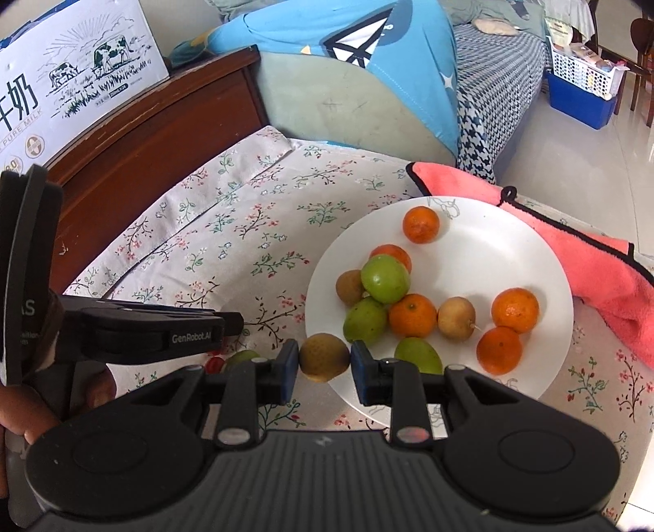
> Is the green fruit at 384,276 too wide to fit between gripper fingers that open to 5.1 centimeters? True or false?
false
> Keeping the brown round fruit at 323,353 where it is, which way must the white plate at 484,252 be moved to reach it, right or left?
left
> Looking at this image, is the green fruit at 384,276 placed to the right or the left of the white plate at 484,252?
left
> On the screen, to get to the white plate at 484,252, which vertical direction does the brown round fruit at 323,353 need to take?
up
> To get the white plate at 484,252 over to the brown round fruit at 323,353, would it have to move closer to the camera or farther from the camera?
closer
